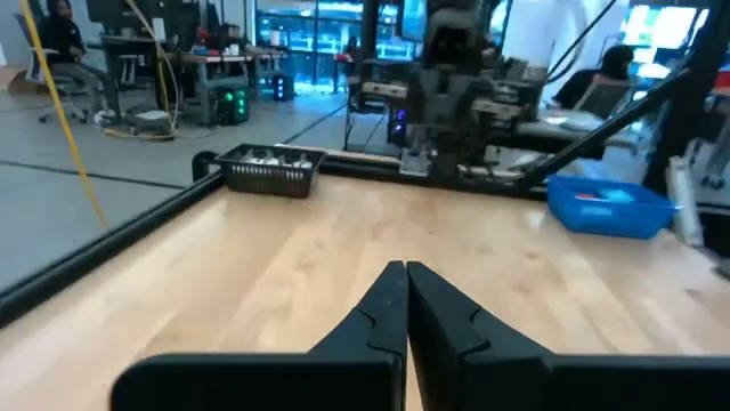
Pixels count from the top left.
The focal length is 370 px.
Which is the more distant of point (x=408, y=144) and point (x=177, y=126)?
Point (x=177, y=126).
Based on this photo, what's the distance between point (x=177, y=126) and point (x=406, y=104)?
Roughly 446cm.
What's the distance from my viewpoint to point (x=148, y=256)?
Roughly 39cm.
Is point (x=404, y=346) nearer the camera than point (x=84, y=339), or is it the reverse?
Point (x=404, y=346).
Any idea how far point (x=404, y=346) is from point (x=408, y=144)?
Roughly 74cm.
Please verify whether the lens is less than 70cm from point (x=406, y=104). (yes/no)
Yes.
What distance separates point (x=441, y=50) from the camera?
Roughly 40cm.
